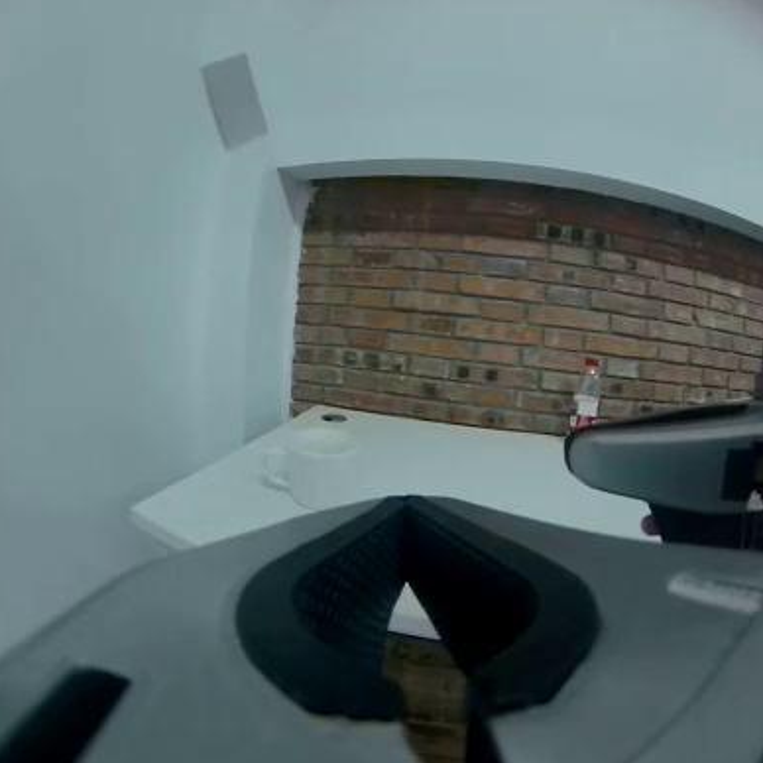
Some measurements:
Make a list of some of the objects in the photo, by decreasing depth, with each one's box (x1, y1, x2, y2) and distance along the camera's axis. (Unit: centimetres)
clear plastic bottle: [568, 358, 600, 433]; 63.7 cm
white mug: [264, 427, 356, 509]; 36.4 cm

